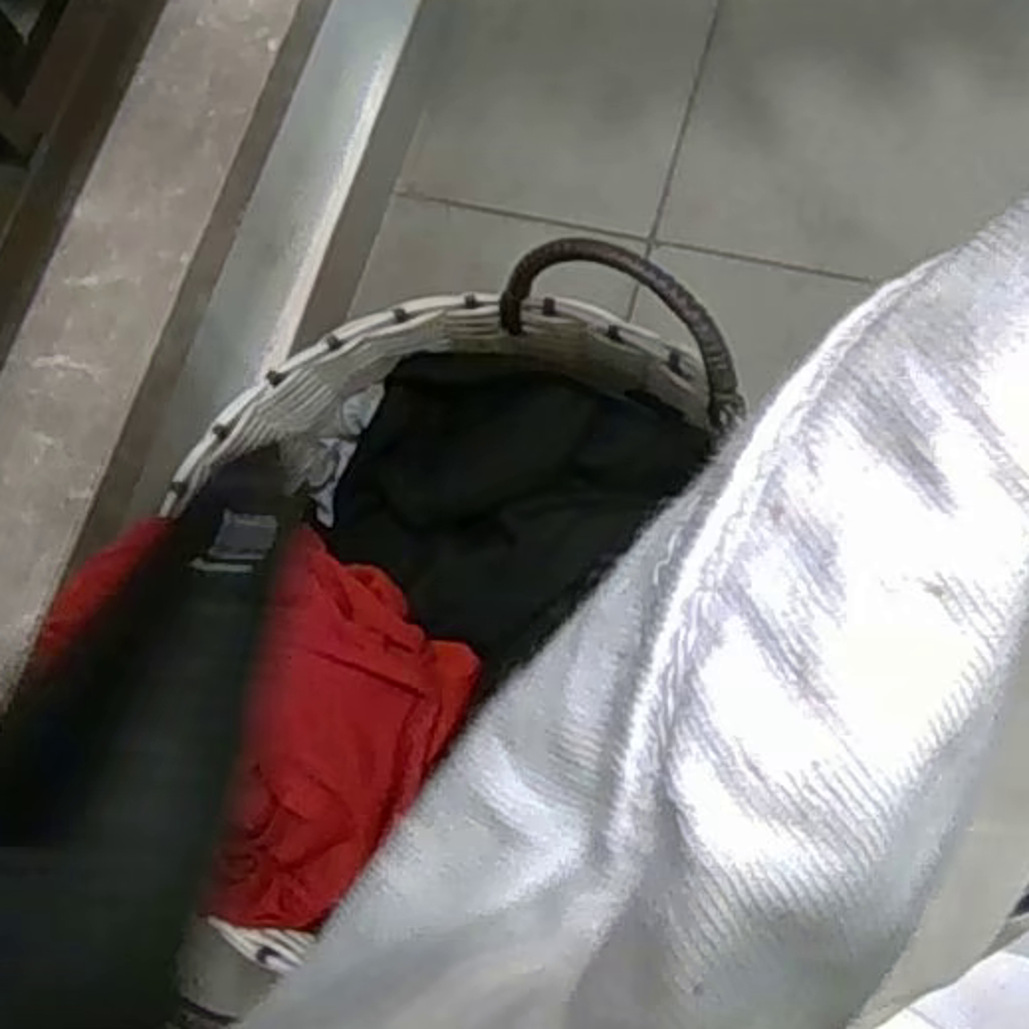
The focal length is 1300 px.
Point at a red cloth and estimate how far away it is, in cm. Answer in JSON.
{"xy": [359, 698], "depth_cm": 64.9}
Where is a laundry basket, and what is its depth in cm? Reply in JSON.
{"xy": [562, 332], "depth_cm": 70.7}
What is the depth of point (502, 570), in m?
0.701
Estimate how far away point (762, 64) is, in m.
1.132
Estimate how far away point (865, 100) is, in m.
1.110
